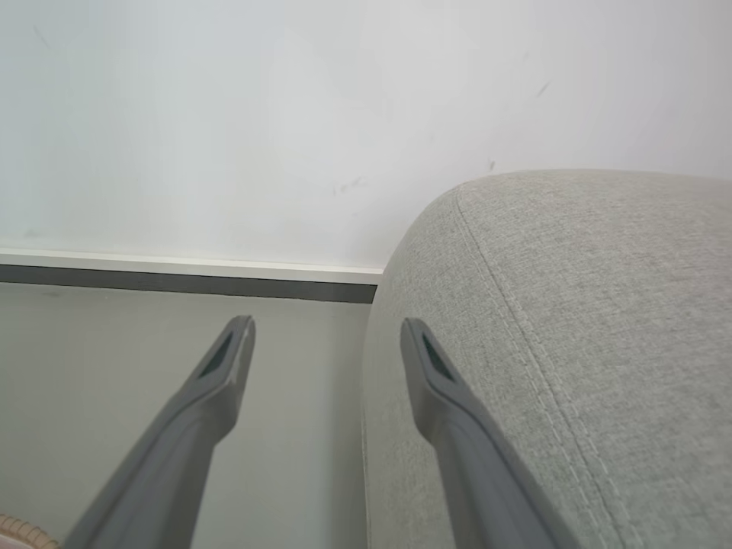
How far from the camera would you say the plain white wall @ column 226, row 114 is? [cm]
Roughly 46.2 cm from the viewpoint.
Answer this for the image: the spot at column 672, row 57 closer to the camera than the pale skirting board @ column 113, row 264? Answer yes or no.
Yes.
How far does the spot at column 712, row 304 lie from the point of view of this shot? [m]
Somewhere near 0.151 m.
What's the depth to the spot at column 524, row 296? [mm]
Looks like 176 mm.
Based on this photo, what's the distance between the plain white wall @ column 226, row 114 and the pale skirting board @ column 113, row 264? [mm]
About 308 mm apart.
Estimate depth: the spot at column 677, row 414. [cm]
It's about 11.8 cm away.
